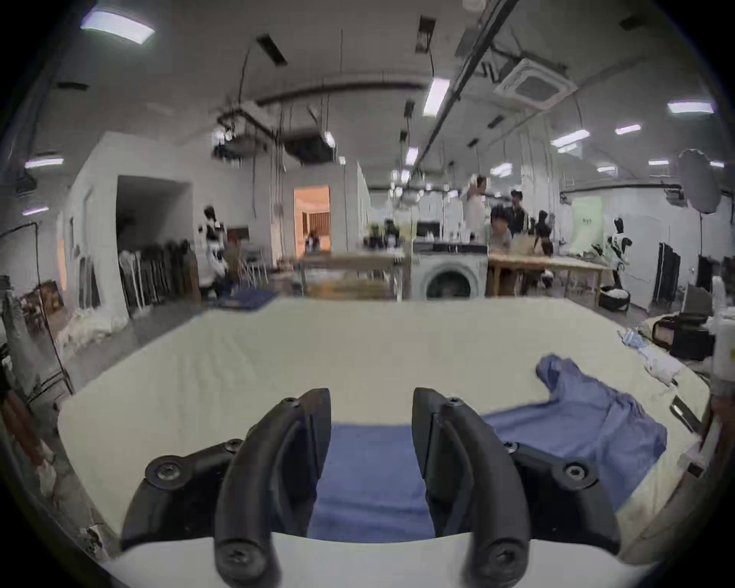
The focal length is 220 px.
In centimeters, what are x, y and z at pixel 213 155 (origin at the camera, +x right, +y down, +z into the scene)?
(-396.7, -358.4, 393.9)

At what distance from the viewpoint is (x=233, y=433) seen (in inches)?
10.79

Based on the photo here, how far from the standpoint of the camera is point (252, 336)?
643 millimetres

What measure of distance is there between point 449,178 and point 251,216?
775.9cm

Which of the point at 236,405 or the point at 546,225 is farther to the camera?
the point at 546,225

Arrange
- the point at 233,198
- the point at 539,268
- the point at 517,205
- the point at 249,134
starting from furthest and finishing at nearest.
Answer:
the point at 233,198, the point at 249,134, the point at 517,205, the point at 539,268

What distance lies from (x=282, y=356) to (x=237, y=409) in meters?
0.212

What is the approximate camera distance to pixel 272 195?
5388mm

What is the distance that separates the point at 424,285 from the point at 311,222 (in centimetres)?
578.4

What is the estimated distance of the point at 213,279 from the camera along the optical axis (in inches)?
117.45

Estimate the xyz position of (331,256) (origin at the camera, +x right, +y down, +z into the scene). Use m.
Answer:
(-0.282, -0.296, 1.653)

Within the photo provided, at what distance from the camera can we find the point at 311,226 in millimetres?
6458

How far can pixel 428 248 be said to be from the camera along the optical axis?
4.752ft

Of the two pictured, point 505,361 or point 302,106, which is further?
point 302,106

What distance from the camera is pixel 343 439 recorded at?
296 millimetres

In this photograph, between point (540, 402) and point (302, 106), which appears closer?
point (540, 402)

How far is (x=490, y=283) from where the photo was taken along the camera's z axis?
1567mm

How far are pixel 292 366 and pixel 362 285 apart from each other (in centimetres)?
150.7

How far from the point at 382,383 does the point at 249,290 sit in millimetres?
916

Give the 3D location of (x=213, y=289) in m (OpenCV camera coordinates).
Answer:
(-2.512, -0.087, 2.974)

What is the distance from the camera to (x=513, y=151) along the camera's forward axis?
5163 mm

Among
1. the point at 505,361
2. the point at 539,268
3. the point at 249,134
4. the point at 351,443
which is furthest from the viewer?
the point at 249,134

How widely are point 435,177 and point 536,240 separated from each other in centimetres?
783.0
